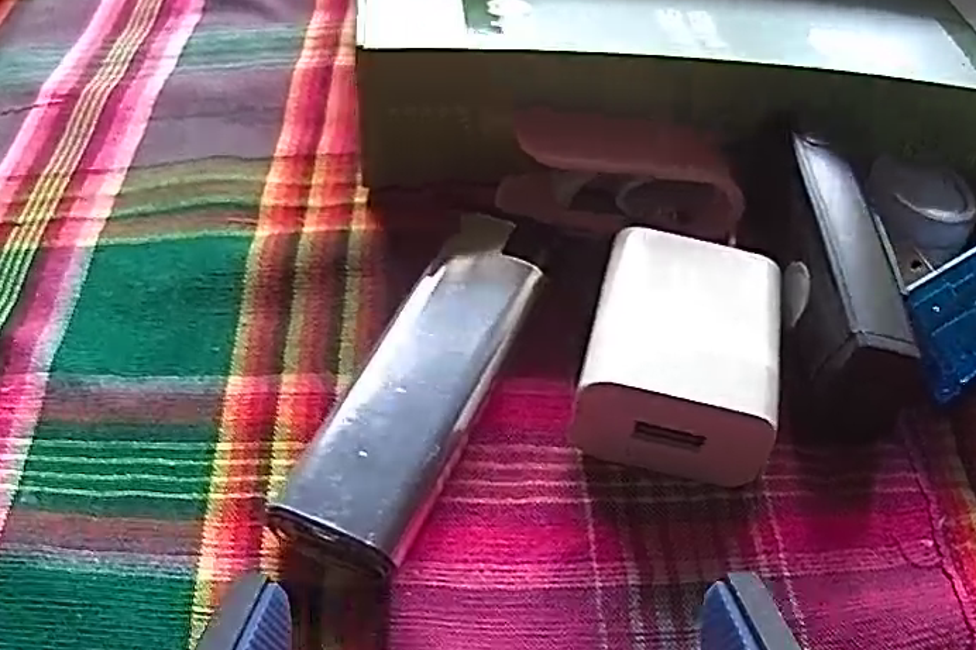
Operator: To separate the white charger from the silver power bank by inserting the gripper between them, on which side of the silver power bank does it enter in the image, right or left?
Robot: Right.
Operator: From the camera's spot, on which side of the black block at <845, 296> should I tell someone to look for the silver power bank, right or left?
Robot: Left.
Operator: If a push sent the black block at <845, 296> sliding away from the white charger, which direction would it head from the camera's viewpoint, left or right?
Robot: Right.
